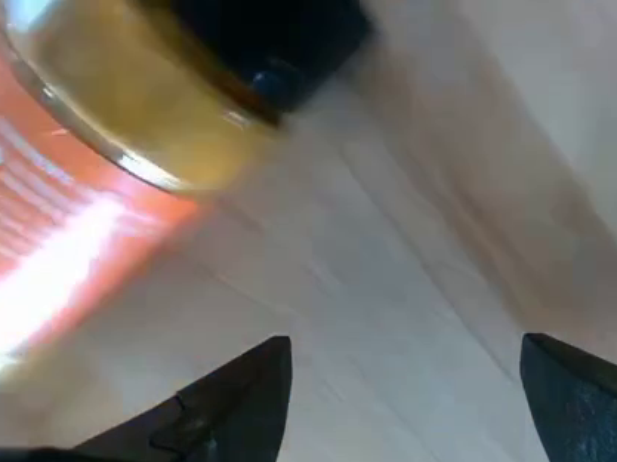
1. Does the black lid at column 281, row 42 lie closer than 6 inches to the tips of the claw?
yes
